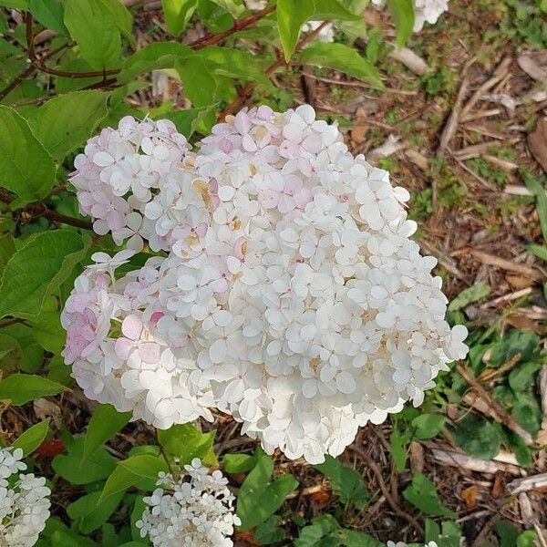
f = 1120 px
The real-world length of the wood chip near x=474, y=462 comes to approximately 68 millimetres.
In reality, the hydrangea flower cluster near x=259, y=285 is 189 millimetres wide.
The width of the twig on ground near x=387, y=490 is 5 millimetres.
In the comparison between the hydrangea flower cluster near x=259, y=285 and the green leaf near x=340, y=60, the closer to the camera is the hydrangea flower cluster.
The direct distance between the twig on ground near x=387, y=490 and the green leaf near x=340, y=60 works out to 322 millimetres.
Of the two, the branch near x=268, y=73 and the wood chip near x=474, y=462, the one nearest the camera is the branch.
